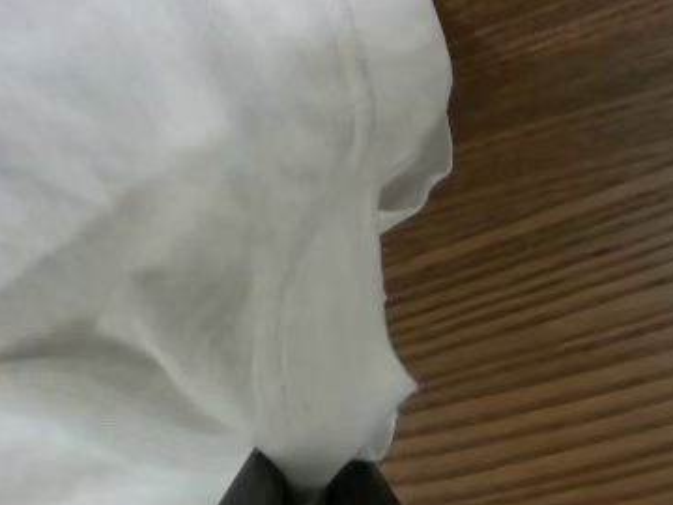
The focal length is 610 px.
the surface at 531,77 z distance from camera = 151 mm
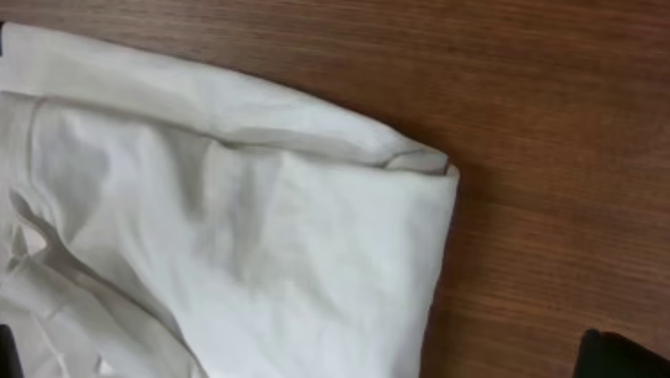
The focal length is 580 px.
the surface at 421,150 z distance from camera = 250 mm
